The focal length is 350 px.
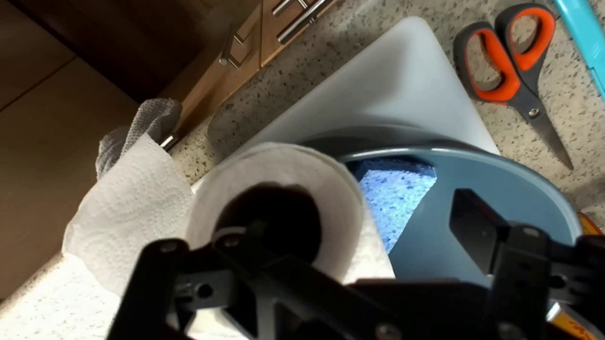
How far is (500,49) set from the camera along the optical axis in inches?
10.35

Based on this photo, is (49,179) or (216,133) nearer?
(216,133)

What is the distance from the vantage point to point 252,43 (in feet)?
1.824

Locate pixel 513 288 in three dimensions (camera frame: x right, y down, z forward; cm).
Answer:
(5.1, 2.9, 8.5)

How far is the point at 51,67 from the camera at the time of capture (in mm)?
856

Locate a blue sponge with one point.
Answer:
[397,203]

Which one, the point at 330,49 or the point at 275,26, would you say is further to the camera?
the point at 275,26

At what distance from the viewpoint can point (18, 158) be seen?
0.648 meters

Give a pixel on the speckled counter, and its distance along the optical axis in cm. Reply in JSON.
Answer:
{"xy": [586, 151], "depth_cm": 35.2}

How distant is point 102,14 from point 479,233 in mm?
1152

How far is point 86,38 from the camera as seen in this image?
99.9 centimetres

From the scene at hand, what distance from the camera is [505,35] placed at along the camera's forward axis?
0.258 metres

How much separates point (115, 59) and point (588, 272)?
3.950 ft

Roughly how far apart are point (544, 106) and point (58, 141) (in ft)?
2.820

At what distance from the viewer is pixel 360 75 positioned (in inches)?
10.95

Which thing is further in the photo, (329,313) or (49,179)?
(49,179)

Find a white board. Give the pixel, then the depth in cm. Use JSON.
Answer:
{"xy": [416, 95], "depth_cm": 29.0}

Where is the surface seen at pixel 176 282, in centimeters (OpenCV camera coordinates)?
(-3.5, 3.0, 9.3)

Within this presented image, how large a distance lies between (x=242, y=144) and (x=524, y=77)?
0.800 ft

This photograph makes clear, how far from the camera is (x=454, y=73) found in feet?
0.918

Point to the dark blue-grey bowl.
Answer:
[519, 188]
